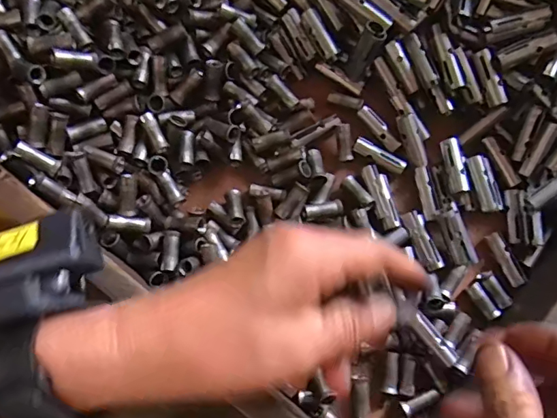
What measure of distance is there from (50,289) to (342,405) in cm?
19.0

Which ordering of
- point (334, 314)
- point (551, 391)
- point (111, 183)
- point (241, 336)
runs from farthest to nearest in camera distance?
point (111, 183)
point (551, 391)
point (334, 314)
point (241, 336)

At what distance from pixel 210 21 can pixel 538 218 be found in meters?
0.247

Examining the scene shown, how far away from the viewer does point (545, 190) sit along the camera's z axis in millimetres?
304

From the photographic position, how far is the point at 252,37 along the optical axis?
1.042 feet

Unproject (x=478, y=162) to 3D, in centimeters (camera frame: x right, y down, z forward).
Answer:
(13.0, -3.0, 31.9)

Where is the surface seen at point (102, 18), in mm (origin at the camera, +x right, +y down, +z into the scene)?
(-109, -117, 302)

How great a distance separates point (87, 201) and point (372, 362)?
8.04 inches

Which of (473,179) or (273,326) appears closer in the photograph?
(273,326)

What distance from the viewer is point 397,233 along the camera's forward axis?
320 millimetres

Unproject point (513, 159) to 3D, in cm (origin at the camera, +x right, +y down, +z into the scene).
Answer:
(15.8, -3.3, 32.9)

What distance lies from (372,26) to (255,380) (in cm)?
22.6

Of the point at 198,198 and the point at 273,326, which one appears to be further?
the point at 198,198

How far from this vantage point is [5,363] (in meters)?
0.195

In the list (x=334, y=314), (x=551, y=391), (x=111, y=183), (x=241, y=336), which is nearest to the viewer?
(x=241, y=336)

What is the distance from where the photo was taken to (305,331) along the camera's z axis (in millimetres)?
201

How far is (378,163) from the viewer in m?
0.330

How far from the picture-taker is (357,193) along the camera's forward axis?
1.043 ft

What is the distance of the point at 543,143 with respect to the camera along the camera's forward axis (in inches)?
12.36

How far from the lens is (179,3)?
31.5 centimetres

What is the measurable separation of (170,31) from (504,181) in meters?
0.240

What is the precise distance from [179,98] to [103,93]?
4.7 centimetres

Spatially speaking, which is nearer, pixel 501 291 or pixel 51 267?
pixel 51 267
